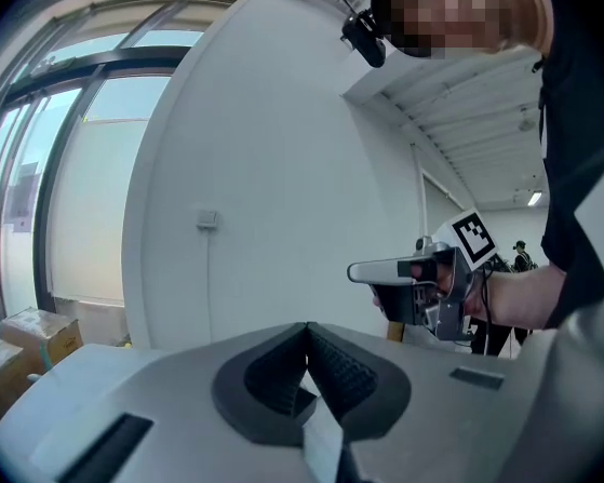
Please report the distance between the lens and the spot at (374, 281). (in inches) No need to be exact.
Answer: The depth is 8 inches.
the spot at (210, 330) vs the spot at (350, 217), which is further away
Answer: Looks like the spot at (350, 217).
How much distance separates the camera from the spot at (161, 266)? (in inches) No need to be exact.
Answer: I'd say 22 inches.
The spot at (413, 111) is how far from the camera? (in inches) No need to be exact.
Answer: 50 inches, roughly.
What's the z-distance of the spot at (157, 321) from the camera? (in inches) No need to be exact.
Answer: Roughly 21 inches from the viewpoint.
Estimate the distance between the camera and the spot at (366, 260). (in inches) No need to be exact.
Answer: Roughly 43 inches.
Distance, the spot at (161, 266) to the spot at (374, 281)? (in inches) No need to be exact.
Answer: I'd say 30 inches.
